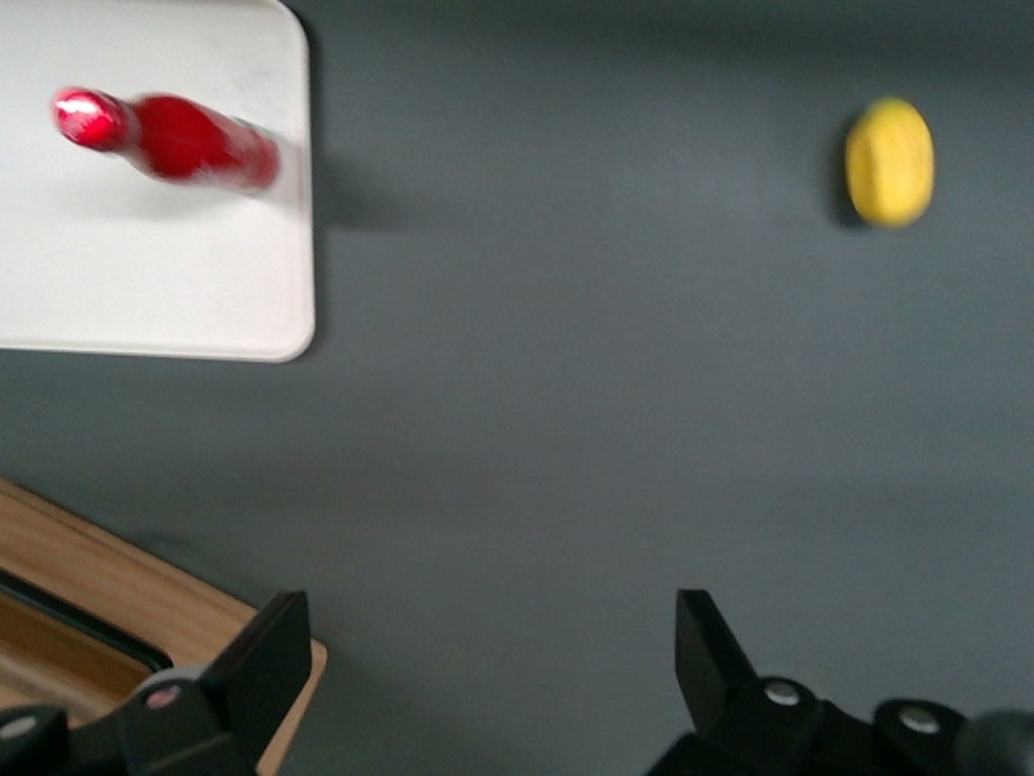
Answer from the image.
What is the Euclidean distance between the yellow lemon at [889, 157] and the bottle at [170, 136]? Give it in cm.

46.6

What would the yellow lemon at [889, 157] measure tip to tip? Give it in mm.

93

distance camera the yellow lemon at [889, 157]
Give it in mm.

440

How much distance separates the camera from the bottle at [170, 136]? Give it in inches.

13.3

